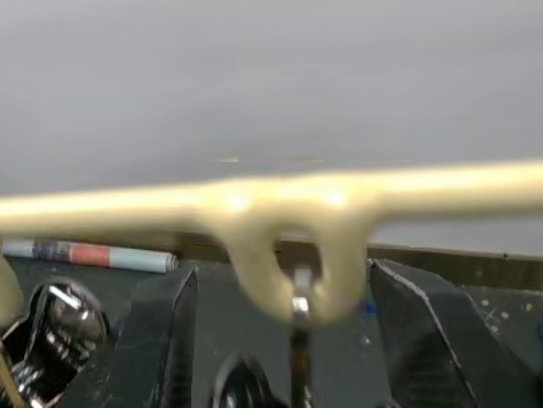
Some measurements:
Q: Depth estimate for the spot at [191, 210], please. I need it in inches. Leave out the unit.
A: 3.2
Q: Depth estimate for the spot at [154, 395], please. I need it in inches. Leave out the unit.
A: 2.5
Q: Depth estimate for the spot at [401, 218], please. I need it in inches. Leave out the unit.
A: 3.1
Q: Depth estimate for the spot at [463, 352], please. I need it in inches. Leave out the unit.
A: 2.8
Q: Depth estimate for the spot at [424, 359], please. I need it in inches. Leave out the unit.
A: 3.1
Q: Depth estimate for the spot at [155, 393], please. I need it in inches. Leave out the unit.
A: 2.5
